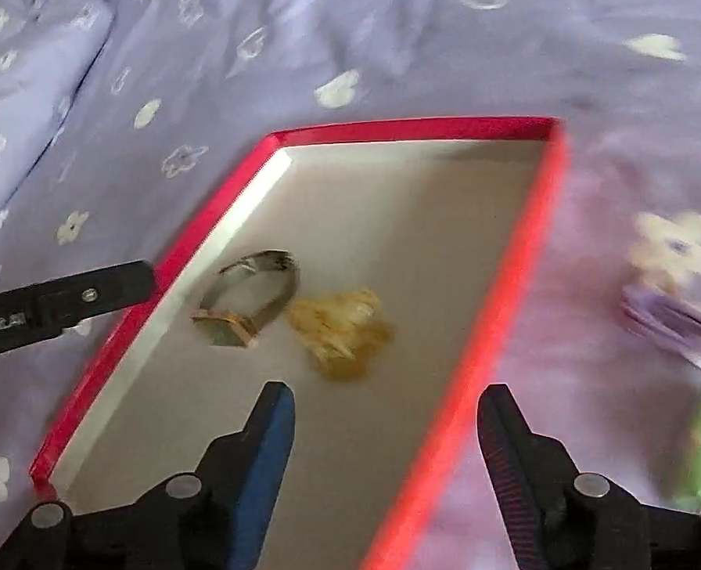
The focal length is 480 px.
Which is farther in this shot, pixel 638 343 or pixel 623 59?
pixel 623 59

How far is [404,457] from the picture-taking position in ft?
0.572

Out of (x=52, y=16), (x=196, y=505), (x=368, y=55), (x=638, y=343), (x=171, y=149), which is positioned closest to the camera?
(x=196, y=505)

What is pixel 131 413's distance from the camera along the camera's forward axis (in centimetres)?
25.7

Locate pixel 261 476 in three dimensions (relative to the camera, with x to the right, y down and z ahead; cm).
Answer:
(-1.7, 3.7, 8.7)

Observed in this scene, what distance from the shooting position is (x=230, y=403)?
0.231 m

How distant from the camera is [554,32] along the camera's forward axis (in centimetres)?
27.1

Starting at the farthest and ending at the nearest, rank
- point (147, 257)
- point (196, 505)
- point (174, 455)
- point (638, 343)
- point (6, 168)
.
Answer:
point (6, 168) → point (147, 257) → point (174, 455) → point (638, 343) → point (196, 505)

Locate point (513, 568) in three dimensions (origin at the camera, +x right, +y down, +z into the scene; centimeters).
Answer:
(5.2, 9.5, 13.3)

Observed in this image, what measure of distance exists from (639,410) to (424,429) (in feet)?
0.269

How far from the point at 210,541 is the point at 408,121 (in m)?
0.245

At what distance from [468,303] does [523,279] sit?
0.095 feet

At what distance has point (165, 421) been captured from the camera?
0.799ft

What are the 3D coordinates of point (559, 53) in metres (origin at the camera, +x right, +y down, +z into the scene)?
(0.132, -0.148, 0.261)

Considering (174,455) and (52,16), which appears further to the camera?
(52,16)

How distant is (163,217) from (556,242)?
0.285m

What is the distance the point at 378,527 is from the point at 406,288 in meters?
0.110

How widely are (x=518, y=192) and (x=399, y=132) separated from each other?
8.5 centimetres

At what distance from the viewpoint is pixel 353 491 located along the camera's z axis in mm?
175

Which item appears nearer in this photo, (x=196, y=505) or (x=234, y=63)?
(x=196, y=505)

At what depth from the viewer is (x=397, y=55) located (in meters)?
0.348

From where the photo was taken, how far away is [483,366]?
0.163 metres

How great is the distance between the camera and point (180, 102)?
1.511 ft
